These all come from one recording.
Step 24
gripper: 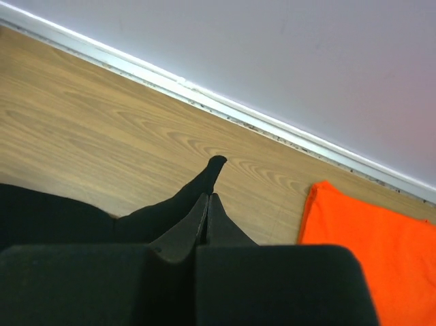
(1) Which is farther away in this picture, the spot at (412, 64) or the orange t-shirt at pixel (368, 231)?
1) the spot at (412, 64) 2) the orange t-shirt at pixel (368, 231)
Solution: 2)
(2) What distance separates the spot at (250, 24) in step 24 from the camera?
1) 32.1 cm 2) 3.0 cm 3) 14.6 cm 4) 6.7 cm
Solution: 1)
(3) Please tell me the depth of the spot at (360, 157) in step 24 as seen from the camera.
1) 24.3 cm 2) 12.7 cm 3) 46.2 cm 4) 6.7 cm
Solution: 3)
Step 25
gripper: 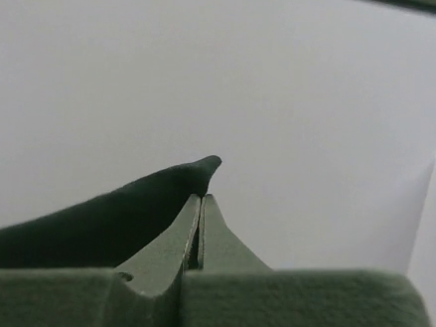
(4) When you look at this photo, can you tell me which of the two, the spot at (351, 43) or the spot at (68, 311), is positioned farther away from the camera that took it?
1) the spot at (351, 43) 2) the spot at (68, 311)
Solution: 1)
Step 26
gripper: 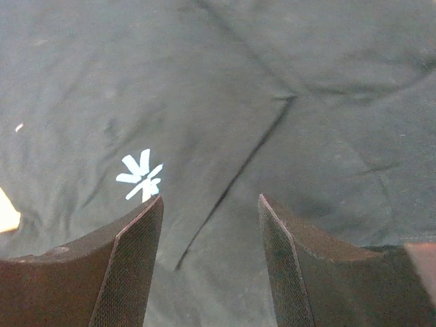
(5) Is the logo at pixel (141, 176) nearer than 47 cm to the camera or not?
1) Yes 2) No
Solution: 1)
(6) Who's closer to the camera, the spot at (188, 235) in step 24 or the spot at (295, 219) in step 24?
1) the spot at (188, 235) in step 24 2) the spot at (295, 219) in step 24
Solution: 1)
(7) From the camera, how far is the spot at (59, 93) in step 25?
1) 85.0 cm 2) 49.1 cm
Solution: 1)
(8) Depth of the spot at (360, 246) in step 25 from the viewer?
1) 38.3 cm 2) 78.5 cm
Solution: 2)
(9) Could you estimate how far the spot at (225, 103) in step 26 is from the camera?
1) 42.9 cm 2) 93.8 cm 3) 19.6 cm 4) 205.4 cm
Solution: 3)
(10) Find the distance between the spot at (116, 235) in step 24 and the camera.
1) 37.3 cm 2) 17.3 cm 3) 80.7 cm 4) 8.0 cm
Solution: 1)
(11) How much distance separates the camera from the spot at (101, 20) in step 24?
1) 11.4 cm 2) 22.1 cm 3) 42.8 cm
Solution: 3)
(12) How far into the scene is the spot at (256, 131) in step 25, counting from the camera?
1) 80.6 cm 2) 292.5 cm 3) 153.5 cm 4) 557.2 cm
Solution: 1)
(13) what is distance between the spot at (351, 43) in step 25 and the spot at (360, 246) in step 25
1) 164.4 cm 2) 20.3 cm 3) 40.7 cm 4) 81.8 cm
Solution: 3)
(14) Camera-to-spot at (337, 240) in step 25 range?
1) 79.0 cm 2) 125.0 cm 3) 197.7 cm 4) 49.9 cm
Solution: 1)
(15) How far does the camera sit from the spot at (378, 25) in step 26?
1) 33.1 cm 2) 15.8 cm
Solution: 2)
